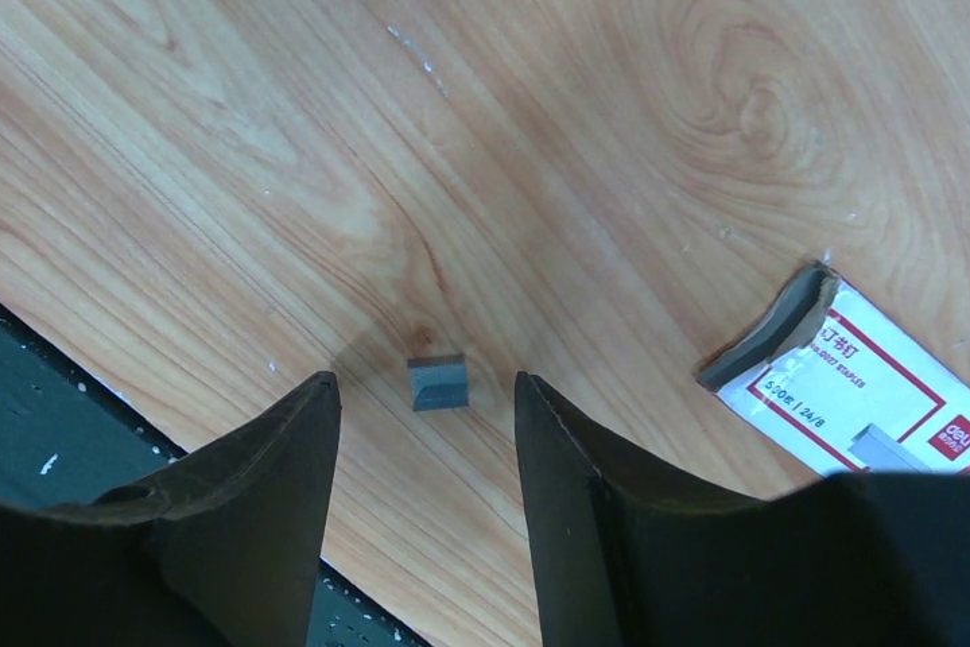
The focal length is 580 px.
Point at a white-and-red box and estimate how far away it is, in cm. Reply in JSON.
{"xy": [865, 390], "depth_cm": 14.0}
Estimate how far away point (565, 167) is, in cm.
13.3
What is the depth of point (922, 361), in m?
0.138
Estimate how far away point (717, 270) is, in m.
0.141
